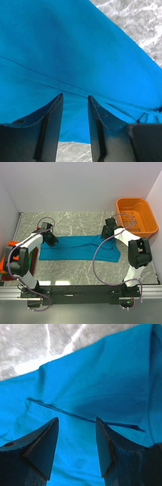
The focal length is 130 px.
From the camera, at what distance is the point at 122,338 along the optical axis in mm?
146

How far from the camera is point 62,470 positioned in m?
0.231

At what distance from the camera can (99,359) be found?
0.525ft

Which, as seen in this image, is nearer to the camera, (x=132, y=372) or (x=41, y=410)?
(x=132, y=372)

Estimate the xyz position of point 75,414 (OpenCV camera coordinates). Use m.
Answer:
(-0.008, 0.014, 0.191)

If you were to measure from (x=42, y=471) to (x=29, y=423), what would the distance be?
13.1cm

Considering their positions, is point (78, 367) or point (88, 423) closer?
point (78, 367)

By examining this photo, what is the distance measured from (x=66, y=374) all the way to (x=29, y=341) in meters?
0.064

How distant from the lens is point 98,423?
0.419 ft

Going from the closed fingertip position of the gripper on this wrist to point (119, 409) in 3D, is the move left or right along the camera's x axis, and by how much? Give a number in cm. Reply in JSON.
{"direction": "right", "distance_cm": 5.6}

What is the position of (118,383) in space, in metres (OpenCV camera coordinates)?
(0.047, -0.027, 0.165)

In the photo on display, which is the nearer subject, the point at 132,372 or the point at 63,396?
the point at 132,372

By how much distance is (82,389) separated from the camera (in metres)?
0.178

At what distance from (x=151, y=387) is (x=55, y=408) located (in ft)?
0.427

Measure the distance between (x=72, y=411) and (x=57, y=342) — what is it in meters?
0.092

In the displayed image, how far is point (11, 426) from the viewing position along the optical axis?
22.1 cm

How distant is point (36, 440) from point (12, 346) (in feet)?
0.501

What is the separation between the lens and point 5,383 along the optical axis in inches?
7.82

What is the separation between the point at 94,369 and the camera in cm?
16.5

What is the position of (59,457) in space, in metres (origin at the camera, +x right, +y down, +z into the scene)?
(-0.035, 0.086, 0.217)

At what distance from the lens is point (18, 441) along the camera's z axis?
0.270 feet

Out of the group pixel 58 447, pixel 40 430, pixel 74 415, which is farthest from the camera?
pixel 58 447

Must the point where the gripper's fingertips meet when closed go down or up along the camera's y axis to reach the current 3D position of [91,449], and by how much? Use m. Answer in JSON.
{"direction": "down", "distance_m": 0.051}

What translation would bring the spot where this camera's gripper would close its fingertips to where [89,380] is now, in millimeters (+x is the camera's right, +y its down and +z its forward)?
(16, -49, 22)

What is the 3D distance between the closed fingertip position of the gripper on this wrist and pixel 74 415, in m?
0.042

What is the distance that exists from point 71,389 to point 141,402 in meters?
0.093

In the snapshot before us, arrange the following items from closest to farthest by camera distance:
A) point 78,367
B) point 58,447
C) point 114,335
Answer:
point 114,335 → point 78,367 → point 58,447
